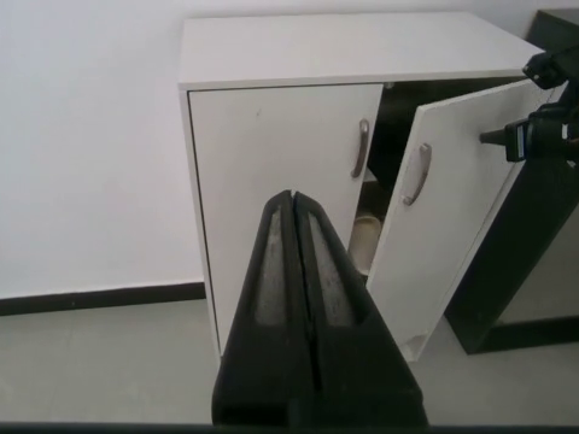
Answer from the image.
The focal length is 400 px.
Input: Need depth of the spot at (442, 127) from the camera. Report lengths in inches.
Output: The spot at (442, 127) appears at a camera distance of 19.7 inches.
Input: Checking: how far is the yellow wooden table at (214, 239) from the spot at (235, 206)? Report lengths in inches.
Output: The camera can't see the yellow wooden table from here.
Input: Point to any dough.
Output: No dough in view, so I can't say.
Input: Can you tell how far the spot at (164, 69) is from the camera? Report lengths in inches.
Output: The depth at the spot at (164, 69) is 27.3 inches.
